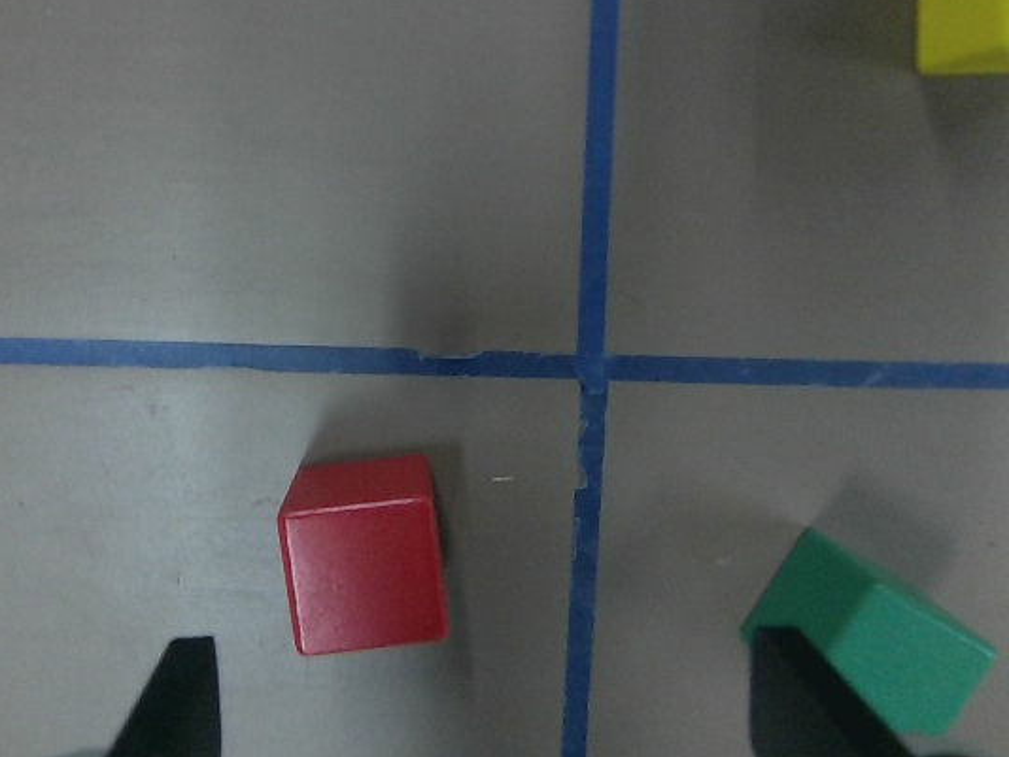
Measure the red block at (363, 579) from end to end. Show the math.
Real span: about 6.3 cm
Opposite edges: (351, 463), (371, 647)
Span in pixels = sqrt((371 - 351)^2 + (647 - 463)^2) = 185 px
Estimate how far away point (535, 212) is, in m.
0.308
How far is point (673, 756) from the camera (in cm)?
33.9
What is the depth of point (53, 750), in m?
0.336
